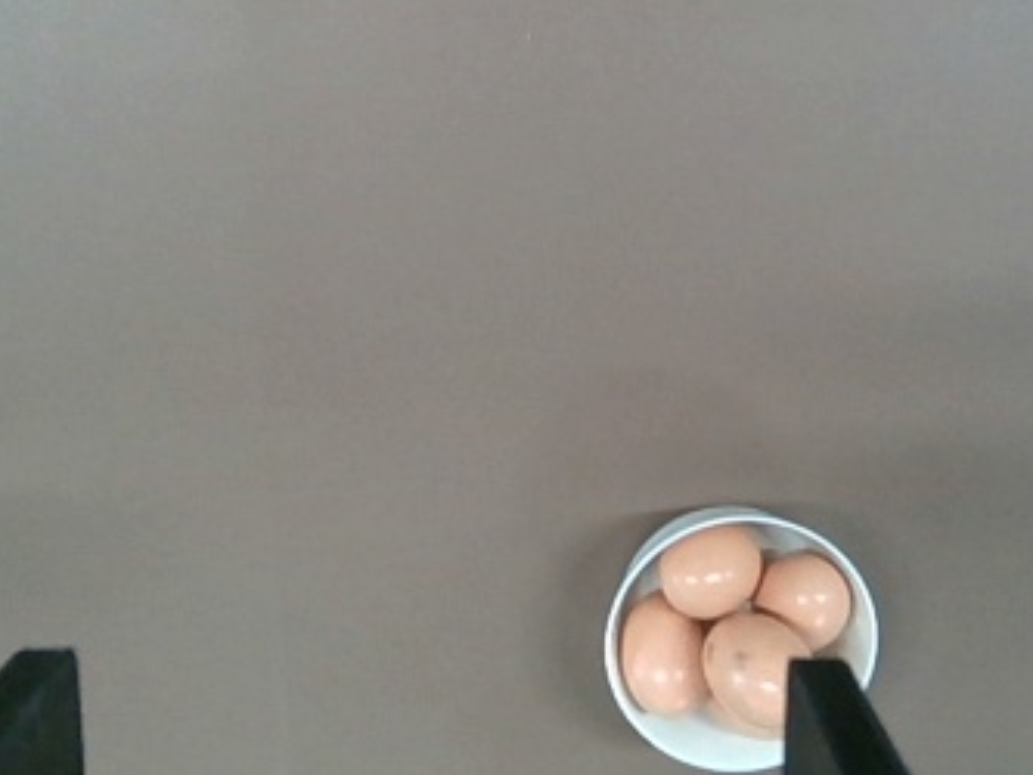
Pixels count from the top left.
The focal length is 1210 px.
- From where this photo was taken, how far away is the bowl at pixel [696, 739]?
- The bowl at pixel [696, 739] sits about 52.3 centimeters away.
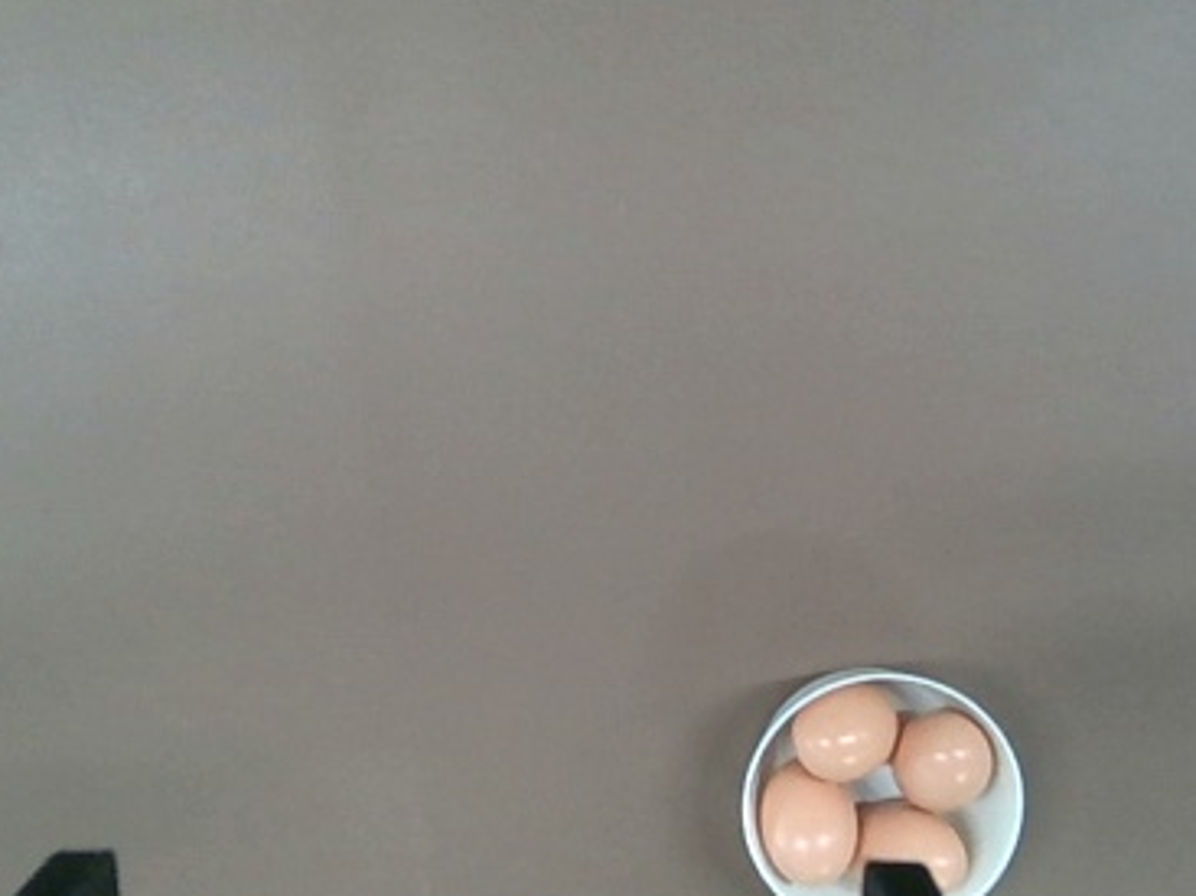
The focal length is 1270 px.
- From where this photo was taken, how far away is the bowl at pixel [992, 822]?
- The bowl at pixel [992, 822] sits about 54.0 centimeters away.
